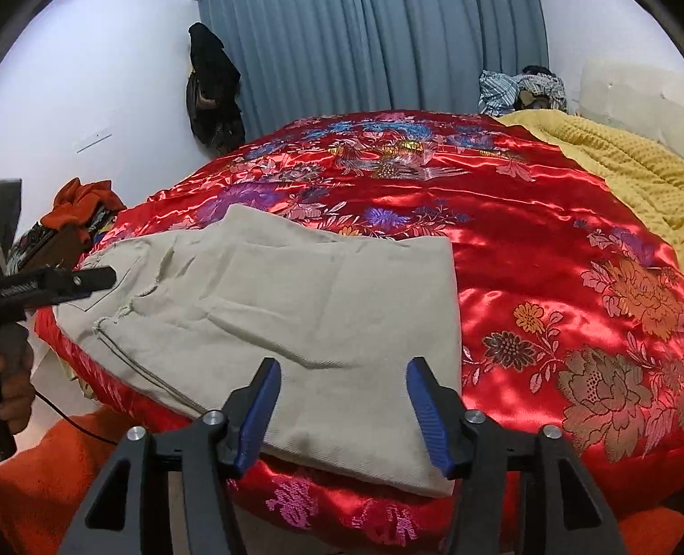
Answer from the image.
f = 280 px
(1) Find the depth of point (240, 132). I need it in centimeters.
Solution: ~221.9 cm
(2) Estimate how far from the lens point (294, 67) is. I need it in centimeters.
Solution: ~193.5 cm
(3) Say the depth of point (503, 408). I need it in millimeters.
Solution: ~129 mm
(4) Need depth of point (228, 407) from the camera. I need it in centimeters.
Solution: ~7.9 cm
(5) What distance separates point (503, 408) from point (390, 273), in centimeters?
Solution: ~12.8 cm
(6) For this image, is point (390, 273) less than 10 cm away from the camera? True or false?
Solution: false
